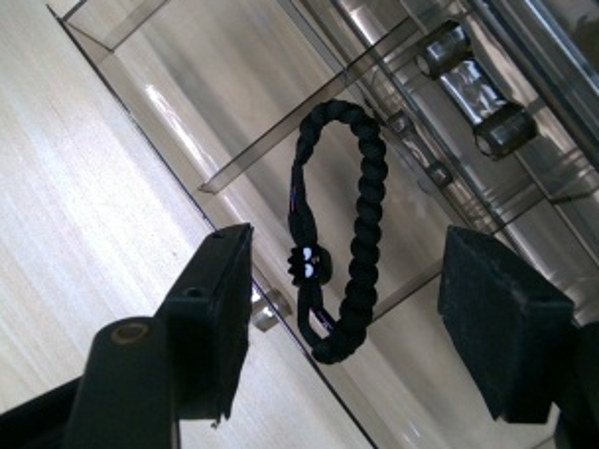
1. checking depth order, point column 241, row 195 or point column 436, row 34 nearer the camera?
Point column 436, row 34.
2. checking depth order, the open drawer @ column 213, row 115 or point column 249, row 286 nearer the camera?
Point column 249, row 286.
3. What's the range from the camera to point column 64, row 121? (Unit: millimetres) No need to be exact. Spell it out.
Two hundred seven millimetres.
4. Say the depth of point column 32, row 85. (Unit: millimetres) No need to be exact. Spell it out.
Two hundred ten millimetres.
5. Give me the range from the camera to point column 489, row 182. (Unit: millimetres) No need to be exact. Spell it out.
One hundred eighty-three millimetres.
